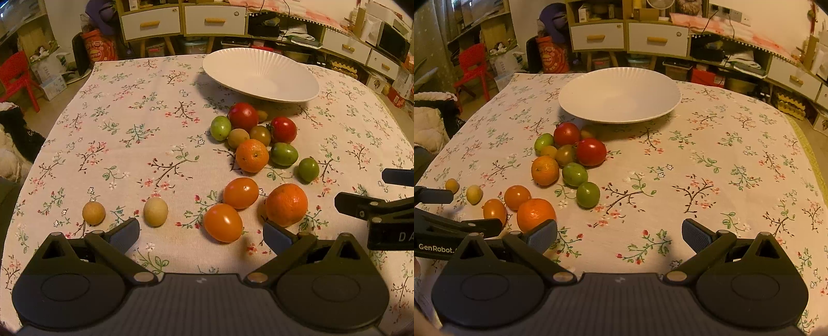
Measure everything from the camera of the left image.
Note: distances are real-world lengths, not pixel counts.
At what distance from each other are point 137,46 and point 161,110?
114.2cm

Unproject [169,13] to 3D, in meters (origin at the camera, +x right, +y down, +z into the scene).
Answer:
(-0.184, -0.948, 0.801)

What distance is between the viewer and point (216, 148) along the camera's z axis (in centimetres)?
23.6

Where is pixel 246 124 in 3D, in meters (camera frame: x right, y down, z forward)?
(0.058, -0.067, 0.235)

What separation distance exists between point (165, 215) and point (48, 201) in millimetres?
174

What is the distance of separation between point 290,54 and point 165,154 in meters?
1.291

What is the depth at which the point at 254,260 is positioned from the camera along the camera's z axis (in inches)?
6.38

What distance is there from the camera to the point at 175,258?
165 mm

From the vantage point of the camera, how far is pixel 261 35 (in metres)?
0.901

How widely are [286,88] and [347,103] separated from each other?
0.493ft

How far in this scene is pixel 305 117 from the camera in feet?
0.869

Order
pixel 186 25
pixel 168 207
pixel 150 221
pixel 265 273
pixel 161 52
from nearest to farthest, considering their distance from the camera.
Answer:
pixel 265 273 < pixel 150 221 < pixel 168 207 < pixel 186 25 < pixel 161 52

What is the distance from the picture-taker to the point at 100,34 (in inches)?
34.76

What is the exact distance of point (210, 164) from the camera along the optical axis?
225 millimetres

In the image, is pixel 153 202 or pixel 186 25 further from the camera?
pixel 186 25

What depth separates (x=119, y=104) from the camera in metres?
0.295

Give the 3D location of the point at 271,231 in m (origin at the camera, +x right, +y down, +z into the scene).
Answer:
(0.048, 0.037, 0.121)

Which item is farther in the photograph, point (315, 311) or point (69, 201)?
point (69, 201)

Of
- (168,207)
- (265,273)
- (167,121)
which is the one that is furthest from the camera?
(167,121)

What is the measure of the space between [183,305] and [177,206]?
150 mm

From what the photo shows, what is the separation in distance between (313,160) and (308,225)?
0.243ft

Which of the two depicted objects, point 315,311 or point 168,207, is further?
point 168,207

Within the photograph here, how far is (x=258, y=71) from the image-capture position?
1.082 feet
